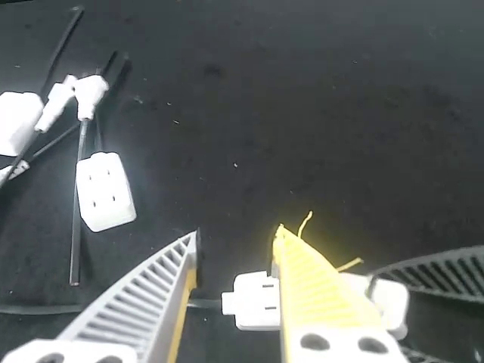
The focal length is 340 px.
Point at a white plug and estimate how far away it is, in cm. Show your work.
Location: (107, 206)
Endpoints: (93, 154), (111, 227)
Apparent size = √((111 - 93)² + (227 - 154)²) = 75 px
True size ≈ 5.4 cm
Distance from the camera = focal length · true size / apparent size = 340 · 5.4 / 75 = 24.5 cm
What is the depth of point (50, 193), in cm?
23.8
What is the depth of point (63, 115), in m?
0.277
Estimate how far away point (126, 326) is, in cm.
8.4
